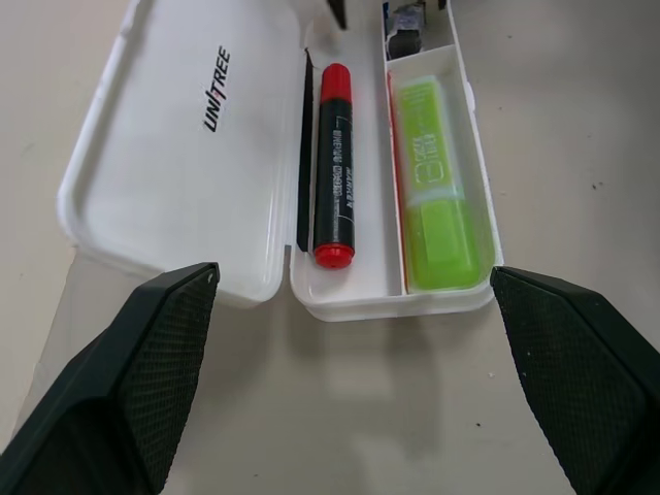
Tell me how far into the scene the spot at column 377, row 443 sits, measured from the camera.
Its depth is about 15.0 cm.
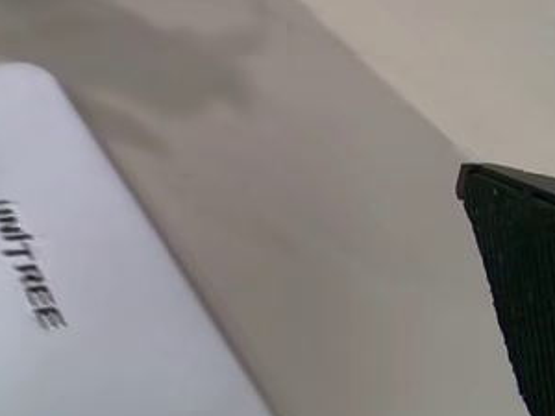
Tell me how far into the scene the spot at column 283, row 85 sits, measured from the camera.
Its depth is about 35.6 cm.
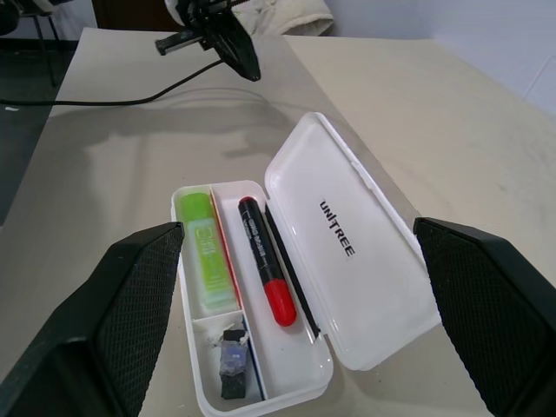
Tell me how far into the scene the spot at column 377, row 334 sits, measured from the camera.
Its depth is about 21.1 cm.
